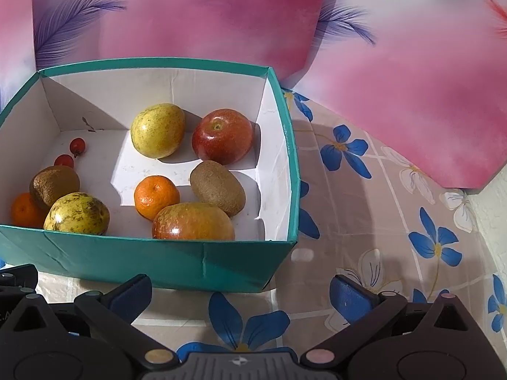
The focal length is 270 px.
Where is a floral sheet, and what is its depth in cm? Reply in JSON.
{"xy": [377, 222], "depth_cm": 30.9}
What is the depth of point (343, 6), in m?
0.289
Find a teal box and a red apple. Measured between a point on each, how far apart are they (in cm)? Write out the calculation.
Teal box: pixel (92, 102), depth ~ 28.8 cm
Red apple: pixel (222, 136), depth ~ 28.5 cm
Offset across the image ~ 17.6 cm
Depth offset = 28.8 - 28.5 = 0.3 cm
Total distance = sqrt(offset across the image**2 + depth offset**2) = sqrt(17.6**2 + 0.3**2) = 17.6 cm
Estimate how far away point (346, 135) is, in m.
0.386
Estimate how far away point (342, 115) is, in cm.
41.0
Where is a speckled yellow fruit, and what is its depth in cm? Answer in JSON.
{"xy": [157, 130], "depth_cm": 27.2}
